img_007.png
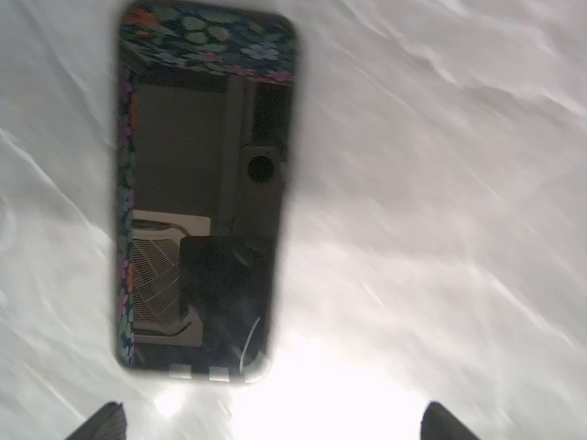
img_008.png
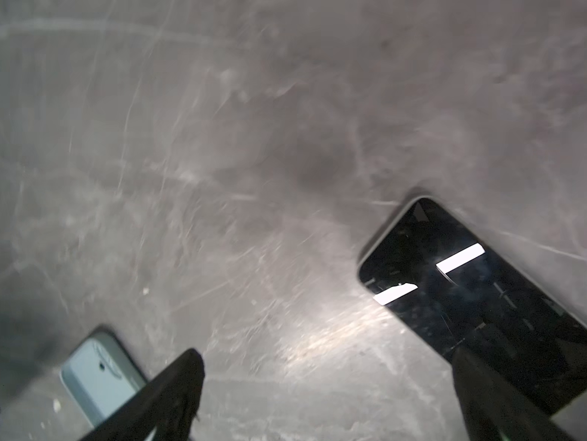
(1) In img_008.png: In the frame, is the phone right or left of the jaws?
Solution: right
